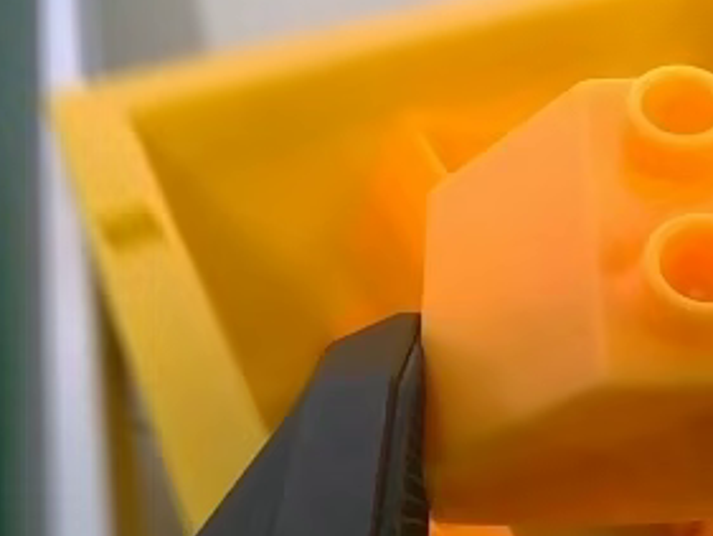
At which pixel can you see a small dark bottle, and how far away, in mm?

Not in the image

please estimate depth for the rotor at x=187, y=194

Not in frame

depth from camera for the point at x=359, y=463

Around 76 millimetres

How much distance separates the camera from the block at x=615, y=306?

Around 81 millimetres

